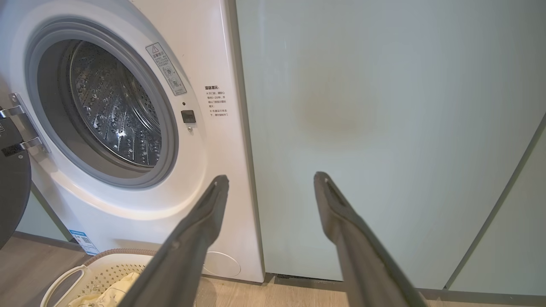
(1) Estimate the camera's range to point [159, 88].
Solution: ~13.5 in.
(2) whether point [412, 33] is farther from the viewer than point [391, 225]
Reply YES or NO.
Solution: NO.
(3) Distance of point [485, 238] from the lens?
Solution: ~14.5 in.
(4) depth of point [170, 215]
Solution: ~18.4 in.
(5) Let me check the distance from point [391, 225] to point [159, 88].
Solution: ~18.7 in.
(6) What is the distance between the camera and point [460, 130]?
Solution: ~11.3 in.
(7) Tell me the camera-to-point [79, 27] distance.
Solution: ~12.1 in.
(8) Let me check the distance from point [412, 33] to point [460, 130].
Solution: ~6.0 in.
